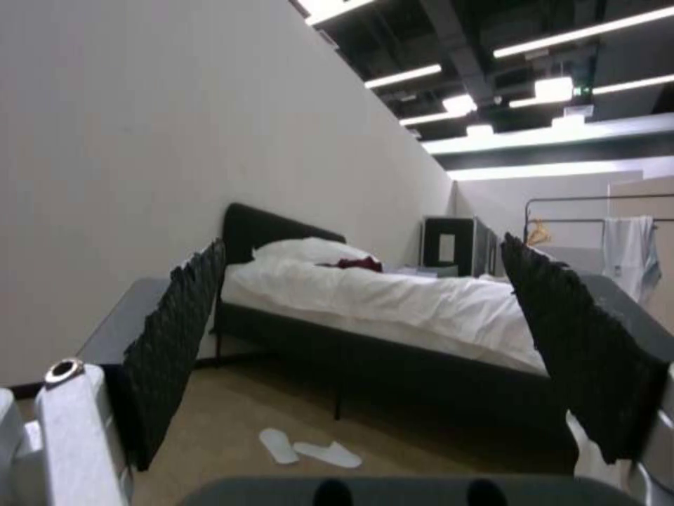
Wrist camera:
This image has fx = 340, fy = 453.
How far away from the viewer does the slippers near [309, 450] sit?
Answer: approximately 1.27 metres
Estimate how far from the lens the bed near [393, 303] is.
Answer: approximately 1.43 metres
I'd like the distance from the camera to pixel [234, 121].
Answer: approximately 2.14 metres
